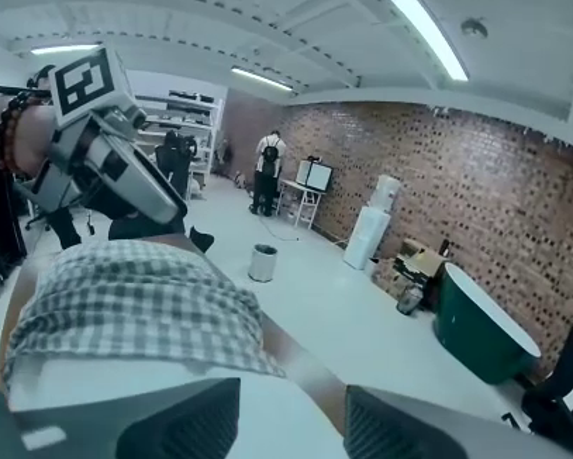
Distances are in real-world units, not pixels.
Prompt: How far does point (387, 278) sit from point (430, 182)? Round it. Write numbers in words.
Response: One hundred forty-seven centimetres.

Prompt: Looking at this photo, is point (283, 206) or point (387, 278) farther from where the picture was taken?
Response: Point (283, 206).

Prompt: What distance separates point (434, 220) from point (397, 113)? Round it. Write numbers in words.
Response: One hundred eighty-five centimetres.

Prompt: Which is closer to the camera if you compare point (261, 189) and point (430, 182)?
Response: Point (430, 182).

Prompt: What is the depth value of point (477, 354)? Round it. Write numbers in words.
Response: One hundred forty-two centimetres.

Prompt: Please identify which of point (397, 113) and point (434, 220) is nearest the camera.
Response: Point (434, 220).

Prompt: Length of the straight line joining point (283, 206) and point (477, 354)? Round it. Write numbers in words.
Response: Four hundred seventeen centimetres.

